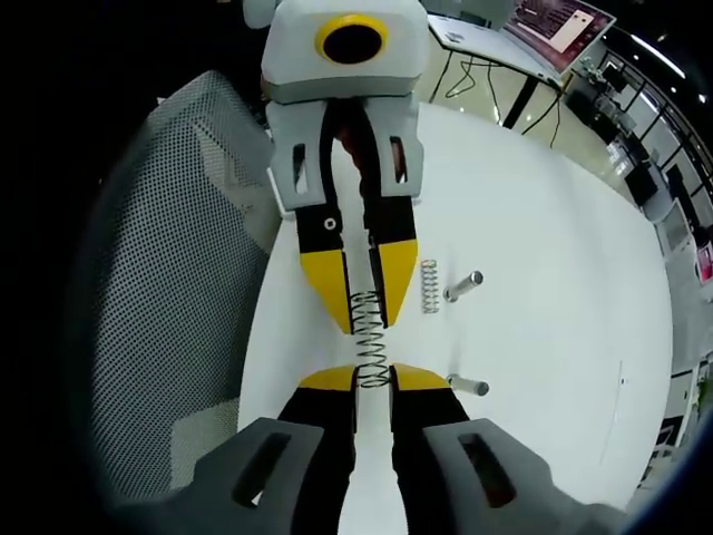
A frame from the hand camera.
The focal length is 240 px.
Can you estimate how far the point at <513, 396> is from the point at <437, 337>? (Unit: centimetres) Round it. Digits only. 12
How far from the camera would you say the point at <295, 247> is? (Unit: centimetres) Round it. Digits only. 24
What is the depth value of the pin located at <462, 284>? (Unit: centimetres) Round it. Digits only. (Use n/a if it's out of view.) 19
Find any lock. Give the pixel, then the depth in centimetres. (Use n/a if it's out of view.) n/a
